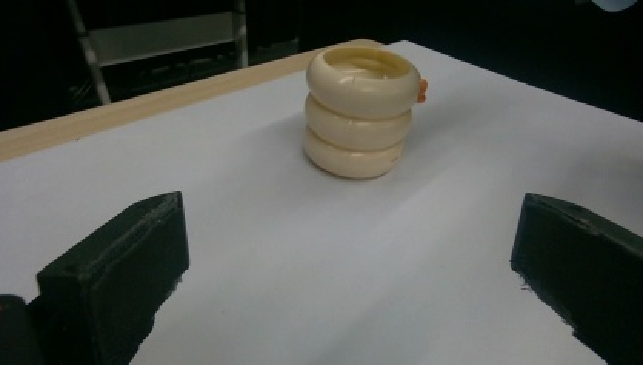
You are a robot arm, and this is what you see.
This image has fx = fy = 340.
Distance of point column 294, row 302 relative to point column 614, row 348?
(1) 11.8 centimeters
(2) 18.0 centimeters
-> (2) 18.0 centimeters
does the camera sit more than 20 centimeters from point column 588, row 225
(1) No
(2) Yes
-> (1) No
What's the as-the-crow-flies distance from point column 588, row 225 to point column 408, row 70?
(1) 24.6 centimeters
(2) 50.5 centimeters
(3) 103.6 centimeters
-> (1) 24.6 centimeters
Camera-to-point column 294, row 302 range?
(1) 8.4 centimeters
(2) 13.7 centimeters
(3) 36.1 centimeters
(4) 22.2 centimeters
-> (4) 22.2 centimeters
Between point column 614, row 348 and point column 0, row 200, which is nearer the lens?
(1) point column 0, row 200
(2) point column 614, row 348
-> (2) point column 614, row 348
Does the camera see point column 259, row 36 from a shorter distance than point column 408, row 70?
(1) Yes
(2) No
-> (2) No
